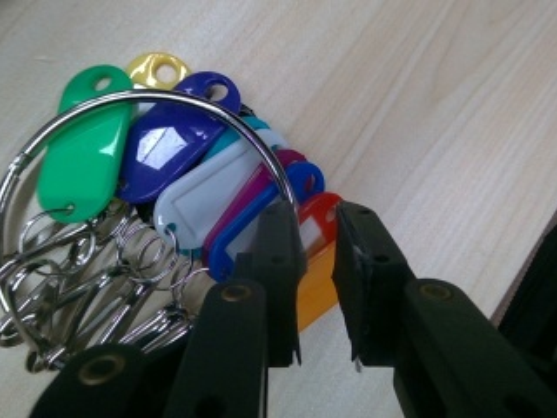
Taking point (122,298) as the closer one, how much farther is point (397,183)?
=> 2.1 cm
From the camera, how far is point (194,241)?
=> 11.2 cm
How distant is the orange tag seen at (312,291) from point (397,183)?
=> 5.5 cm
